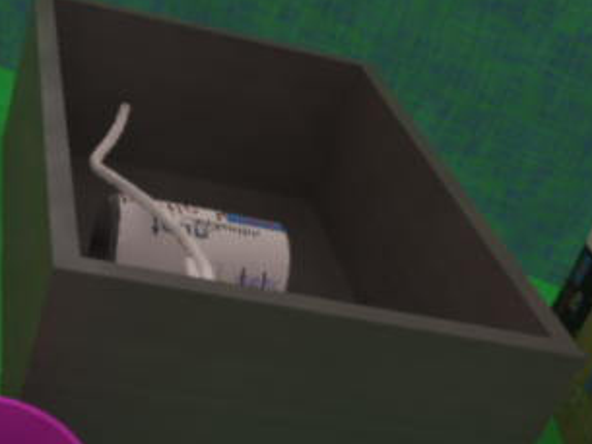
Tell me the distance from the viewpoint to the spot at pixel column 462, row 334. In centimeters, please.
53.1 cm.
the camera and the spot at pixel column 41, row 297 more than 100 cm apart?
No.
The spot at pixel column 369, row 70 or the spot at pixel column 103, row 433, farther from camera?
The spot at pixel column 369, row 70.
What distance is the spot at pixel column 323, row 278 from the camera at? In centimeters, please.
79.6 cm.
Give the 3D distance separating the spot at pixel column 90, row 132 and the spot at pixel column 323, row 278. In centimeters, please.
20.8 cm.
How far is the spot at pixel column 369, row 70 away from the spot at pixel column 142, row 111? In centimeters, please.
17.2 cm.
